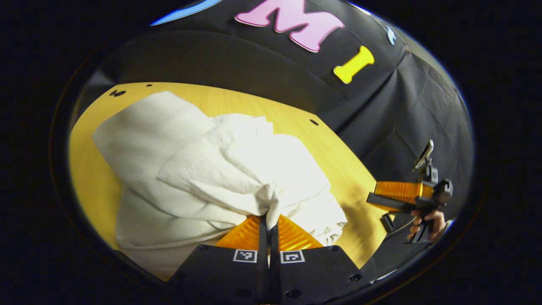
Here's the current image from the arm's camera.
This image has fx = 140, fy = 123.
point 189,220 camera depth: 8.7 centimetres
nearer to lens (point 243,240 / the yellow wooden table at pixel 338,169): point 243,240
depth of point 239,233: 8.5 centimetres
